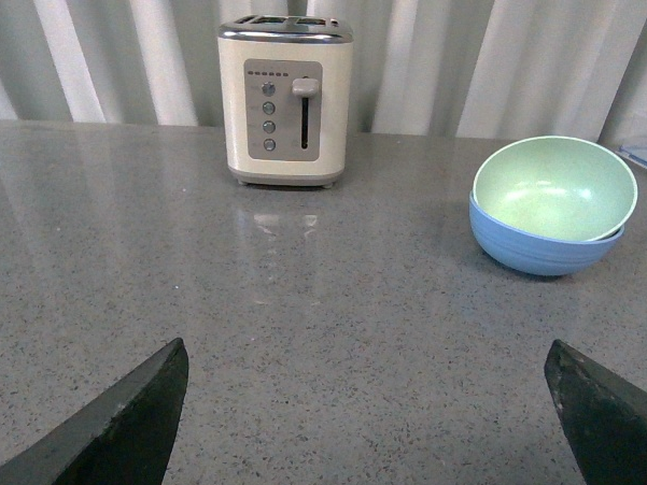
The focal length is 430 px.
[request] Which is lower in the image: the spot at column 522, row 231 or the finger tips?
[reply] the finger tips
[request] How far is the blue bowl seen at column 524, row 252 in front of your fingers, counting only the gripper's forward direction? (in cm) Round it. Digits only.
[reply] 25
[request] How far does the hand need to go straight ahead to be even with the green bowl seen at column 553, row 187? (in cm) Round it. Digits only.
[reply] 34
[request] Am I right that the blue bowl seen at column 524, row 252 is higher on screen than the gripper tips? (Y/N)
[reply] Y
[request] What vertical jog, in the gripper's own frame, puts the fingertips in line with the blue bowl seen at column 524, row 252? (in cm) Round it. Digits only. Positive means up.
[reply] -10
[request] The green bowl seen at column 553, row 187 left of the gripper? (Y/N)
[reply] N
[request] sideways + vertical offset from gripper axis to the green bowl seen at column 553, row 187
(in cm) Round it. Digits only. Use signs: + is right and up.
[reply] [23, -8]
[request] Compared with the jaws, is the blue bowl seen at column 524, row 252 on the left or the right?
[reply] right
